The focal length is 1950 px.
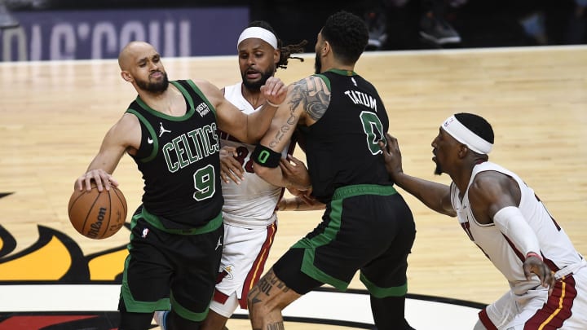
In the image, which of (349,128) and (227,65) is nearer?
(349,128)

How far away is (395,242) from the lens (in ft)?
34.8

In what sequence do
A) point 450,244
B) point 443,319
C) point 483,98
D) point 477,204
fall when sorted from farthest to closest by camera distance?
point 483,98, point 450,244, point 443,319, point 477,204

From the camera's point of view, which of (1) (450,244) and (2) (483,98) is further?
(2) (483,98)

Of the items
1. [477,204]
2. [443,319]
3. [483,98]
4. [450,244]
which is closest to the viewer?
[477,204]

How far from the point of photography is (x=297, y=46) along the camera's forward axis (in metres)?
11.9

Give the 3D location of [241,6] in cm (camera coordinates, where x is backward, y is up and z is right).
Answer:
(-2909, 237, -77)

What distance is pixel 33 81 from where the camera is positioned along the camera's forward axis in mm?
24844

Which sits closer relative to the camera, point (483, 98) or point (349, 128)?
point (349, 128)

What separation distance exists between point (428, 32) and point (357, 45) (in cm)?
1784

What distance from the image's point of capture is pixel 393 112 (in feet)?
73.2

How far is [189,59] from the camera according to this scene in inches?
1053

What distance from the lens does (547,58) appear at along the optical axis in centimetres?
2706

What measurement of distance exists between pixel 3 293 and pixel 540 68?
1362cm

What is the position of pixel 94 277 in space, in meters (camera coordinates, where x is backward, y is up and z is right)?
(-14.37, -0.83, -1.47)

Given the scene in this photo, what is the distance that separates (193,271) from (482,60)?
54.7ft

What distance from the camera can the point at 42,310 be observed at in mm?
13266

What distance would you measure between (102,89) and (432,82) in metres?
4.18

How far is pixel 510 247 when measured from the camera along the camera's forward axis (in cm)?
977

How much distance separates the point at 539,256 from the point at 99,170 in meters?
2.23

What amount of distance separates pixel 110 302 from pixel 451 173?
3994 millimetres

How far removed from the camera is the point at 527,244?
9.20m

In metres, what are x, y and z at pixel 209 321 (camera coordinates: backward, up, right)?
(-11.06, -0.89, -0.48)
